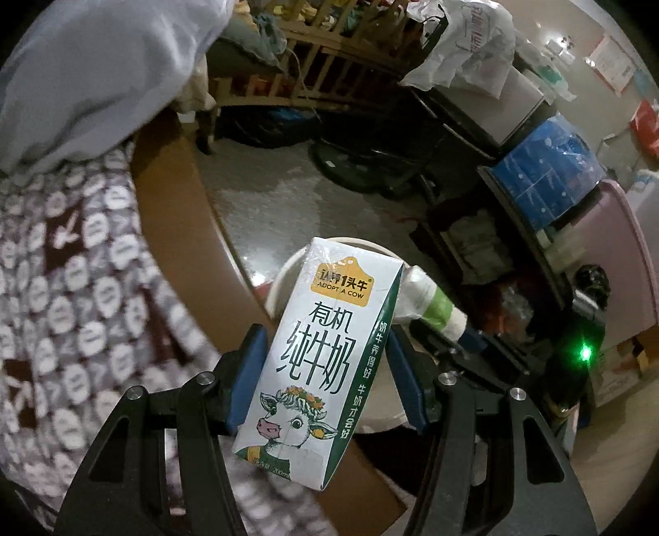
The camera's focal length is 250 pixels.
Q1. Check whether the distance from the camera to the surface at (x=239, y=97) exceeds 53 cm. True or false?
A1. True

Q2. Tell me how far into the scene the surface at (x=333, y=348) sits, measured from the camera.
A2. Approximately 10.7 cm

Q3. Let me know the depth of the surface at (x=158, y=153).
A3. Approximately 20.7 cm

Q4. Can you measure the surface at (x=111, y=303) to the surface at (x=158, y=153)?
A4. Approximately 16.7 cm

